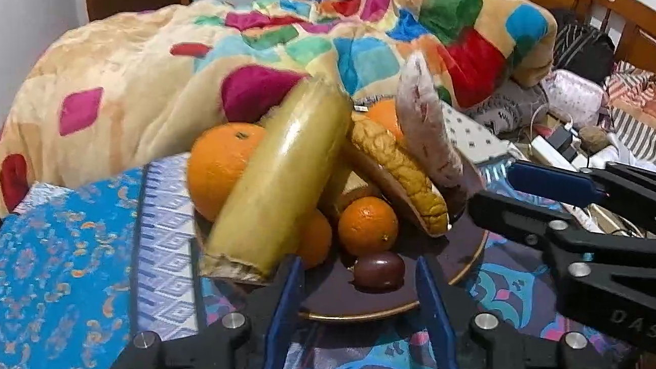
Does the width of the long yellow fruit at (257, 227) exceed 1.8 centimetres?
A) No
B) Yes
B

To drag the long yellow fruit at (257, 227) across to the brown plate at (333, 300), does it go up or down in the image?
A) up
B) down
B

